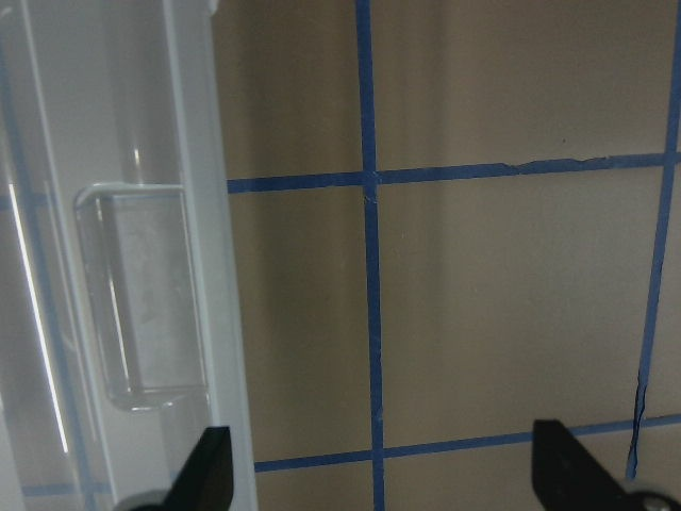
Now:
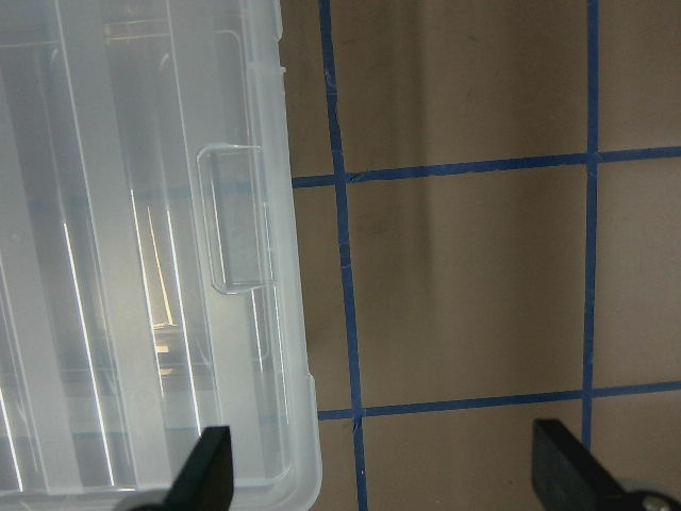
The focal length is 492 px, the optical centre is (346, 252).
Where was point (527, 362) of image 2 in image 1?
[303, 421]
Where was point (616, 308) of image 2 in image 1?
[408, 357]
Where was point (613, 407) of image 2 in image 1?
[409, 467]
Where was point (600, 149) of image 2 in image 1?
[379, 168]
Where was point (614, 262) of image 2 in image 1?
[403, 304]
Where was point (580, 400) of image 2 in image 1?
[370, 462]
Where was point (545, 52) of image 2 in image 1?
[301, 40]
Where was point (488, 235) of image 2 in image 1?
[244, 273]
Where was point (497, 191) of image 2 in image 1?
[250, 218]
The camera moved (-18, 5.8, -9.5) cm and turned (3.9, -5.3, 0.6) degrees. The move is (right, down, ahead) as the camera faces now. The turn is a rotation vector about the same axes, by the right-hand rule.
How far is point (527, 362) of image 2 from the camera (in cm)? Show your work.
In image 1: (303, 421)
Lens distortion: small
With the camera's turn undone = (303, 421) rotated by (-3.9, 5.3, -0.6) degrees = (350, 459)
Disparity in x = 350 - 527 = -177 px
Pixels from centre = 350 - 346 = 4 px
Depth = (focal length * move right - pixels from centre * move ahead) / disparity = (492 * (-18) - 4 * (-9.5)) / (-177) = (-8856 - (-38)) / (-177) = -8818 / (-177) = 49.8 cm
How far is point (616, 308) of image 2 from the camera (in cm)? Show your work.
In image 1: (408, 357)
Lens distortion: small
With the camera's turn undone = (408, 357) rotated by (-3.9, 5.3, -0.6) degrees = (458, 394)
Disparity in x = 458 - 616 = -158 px
Pixels from centre = 458 - 346 = 112 px
Depth = (focal length * move right - pixels from centre * move ahead) / disparity = (492 * (-18) - 112 * (-9.5)) / (-158) = (-8856 - (-1064)) / (-158) = -7792 / (-158) = 49.3 cm
